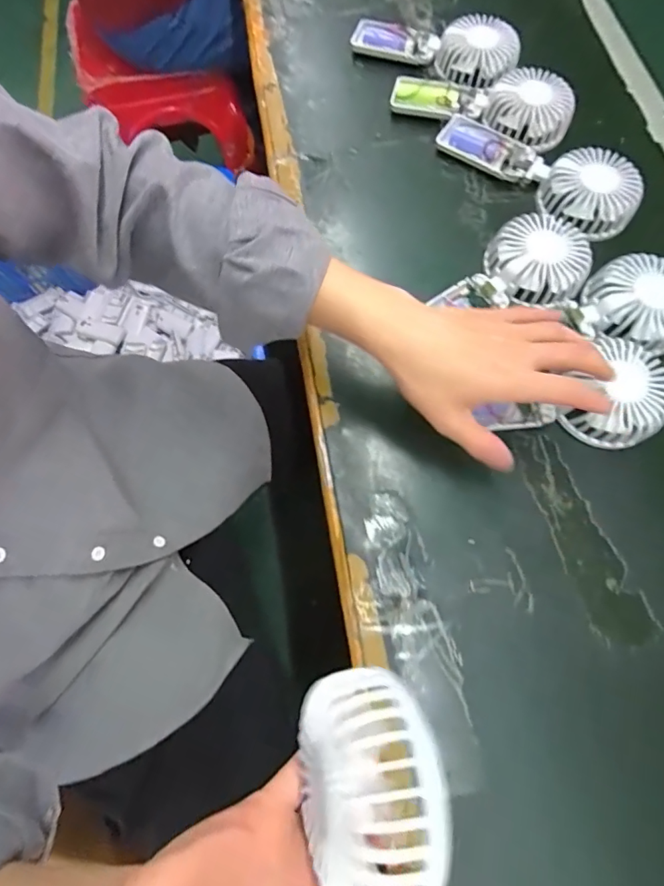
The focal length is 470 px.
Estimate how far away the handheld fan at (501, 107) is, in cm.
48.8
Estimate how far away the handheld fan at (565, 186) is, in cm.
46.2
